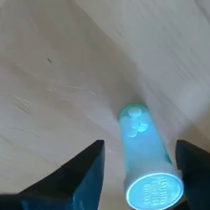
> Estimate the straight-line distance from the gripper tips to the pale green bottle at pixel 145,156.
8 millimeters from the fingertips.
